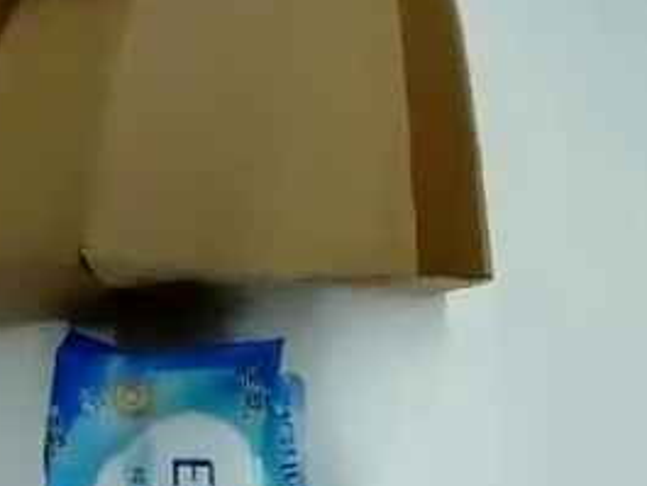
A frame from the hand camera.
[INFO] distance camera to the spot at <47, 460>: 7.6 inches.
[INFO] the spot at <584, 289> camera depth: 10.1 inches.
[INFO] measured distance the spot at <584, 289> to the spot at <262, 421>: 7.3 inches.
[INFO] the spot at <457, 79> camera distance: 9.7 inches.
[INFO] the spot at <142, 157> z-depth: 7.3 inches.
